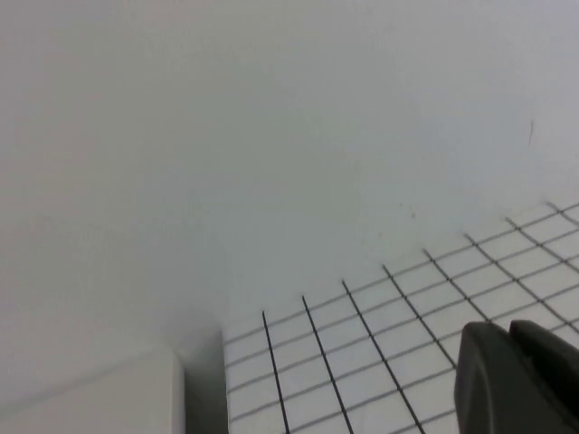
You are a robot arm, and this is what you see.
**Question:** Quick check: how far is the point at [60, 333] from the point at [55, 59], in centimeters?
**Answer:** 29.1 centimeters

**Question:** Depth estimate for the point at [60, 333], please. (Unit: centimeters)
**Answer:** 59.4 centimeters

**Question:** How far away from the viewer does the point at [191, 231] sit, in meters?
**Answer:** 0.563 meters

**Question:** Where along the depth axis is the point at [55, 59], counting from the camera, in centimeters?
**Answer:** 46.8 centimeters

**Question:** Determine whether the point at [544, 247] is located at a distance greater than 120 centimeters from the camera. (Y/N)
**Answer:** N

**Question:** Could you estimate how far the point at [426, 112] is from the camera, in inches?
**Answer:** 21.6 inches

